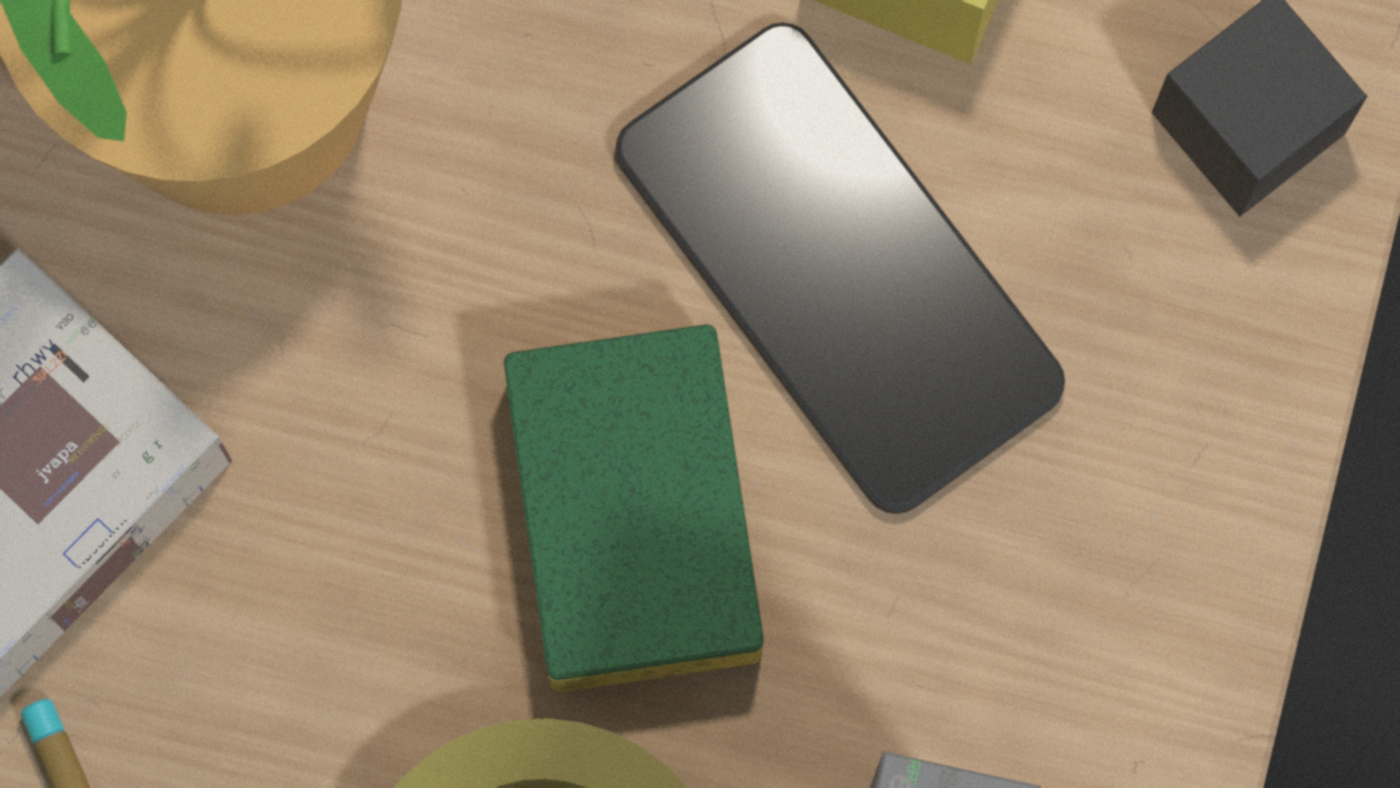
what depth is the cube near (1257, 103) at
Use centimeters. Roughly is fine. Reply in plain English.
120 centimetres.
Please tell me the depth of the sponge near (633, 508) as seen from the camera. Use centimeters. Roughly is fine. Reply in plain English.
Depth: 118 centimetres.
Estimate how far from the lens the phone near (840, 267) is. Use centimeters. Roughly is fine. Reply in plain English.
Roughly 122 centimetres from the viewpoint.
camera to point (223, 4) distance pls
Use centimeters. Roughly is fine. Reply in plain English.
114 centimetres, roughly.
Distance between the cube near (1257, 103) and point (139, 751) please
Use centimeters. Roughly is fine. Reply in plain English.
It comes to 38 centimetres.
